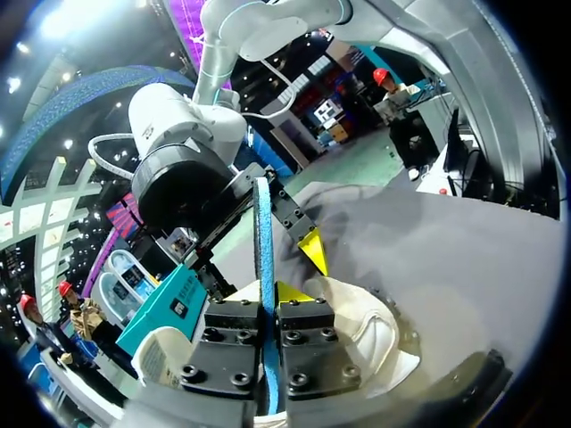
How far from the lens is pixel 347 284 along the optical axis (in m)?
0.111

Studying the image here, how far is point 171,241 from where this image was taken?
531.6 centimetres

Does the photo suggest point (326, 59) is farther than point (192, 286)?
Yes

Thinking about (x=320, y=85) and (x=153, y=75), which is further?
(x=320, y=85)

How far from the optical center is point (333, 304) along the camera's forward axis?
0.097 m

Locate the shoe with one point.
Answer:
(379, 333)

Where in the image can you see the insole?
(263, 232)

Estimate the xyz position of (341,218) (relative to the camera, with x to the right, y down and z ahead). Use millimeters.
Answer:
(140, 12, 404)

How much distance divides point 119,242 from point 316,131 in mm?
7389

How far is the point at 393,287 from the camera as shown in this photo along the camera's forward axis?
0.575 ft

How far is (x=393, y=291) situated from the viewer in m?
0.172

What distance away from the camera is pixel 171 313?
1.331ft

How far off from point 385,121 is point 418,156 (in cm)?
45.1

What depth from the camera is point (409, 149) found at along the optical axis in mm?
1348

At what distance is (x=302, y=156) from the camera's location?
5.750 meters

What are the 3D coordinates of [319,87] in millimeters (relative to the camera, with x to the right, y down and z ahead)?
(1238, -3727, 4604)

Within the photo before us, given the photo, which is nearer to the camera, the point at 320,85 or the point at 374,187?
the point at 374,187

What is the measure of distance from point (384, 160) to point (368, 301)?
2.714m

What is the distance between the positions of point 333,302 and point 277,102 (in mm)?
6444
